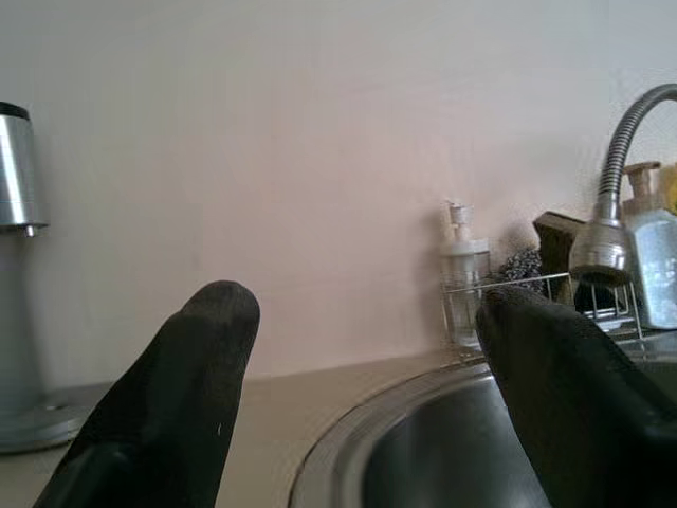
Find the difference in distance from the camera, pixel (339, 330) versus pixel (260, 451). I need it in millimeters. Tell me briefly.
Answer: 199 millimeters farther.
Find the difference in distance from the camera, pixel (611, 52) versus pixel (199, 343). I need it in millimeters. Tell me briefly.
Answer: 447 millimeters farther.
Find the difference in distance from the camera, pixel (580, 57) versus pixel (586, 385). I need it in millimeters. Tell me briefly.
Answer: 460 millimeters farther.
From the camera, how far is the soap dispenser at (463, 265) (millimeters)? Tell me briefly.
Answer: Approximately 494 millimeters.
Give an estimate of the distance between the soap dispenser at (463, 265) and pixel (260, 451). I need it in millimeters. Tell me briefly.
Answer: Close to 292 millimeters.
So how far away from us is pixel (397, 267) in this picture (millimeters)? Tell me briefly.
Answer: 544 millimeters or so.
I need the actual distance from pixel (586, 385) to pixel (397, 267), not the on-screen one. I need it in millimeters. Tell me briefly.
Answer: roughly 482 millimeters
